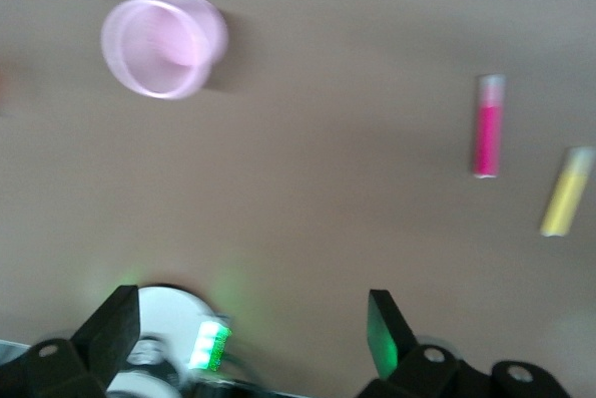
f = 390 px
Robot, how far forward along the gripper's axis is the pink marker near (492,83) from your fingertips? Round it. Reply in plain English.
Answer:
The remaining forward travel before the fingers are even with the pink marker near (492,83) is 0.29 meters.
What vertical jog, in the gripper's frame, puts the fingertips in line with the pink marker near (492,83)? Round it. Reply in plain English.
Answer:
In the wrist camera image, the vertical offset of the pink marker near (492,83) from the gripper's pointing line is 0.13 meters up.
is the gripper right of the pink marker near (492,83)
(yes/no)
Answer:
No
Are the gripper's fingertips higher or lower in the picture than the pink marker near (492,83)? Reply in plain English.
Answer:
In the picture, the gripper's fingertips appear lower than the pink marker near (492,83).
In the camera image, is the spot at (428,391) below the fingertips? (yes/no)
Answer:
Yes.
